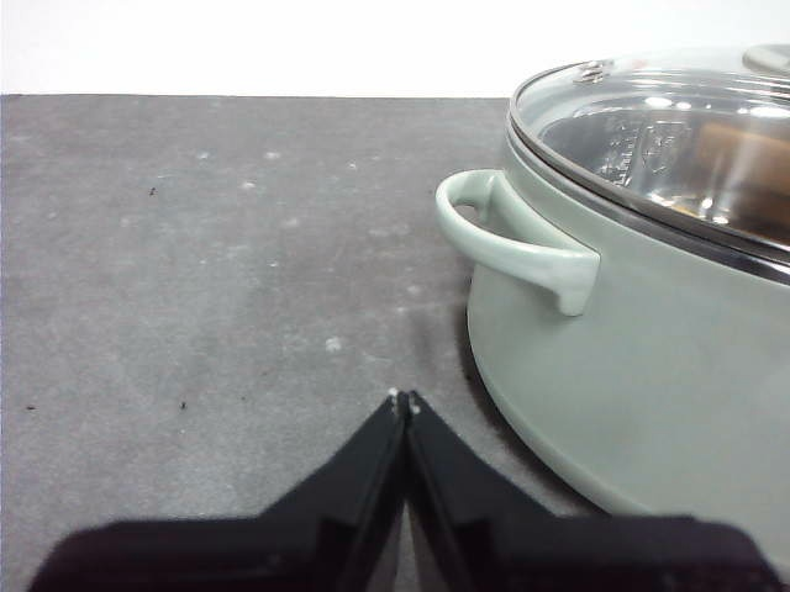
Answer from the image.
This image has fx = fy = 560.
Going 390 millimeters along the direction the fingers point: short of the lid at (679, 136) still? True or false?
False.
To get the lid at (679, 136) straight ahead of the gripper, up or down in its camera view?
up
Measure the sideways offset of the lid at (679, 136) from the jaws. [millimetres]
160 to the right
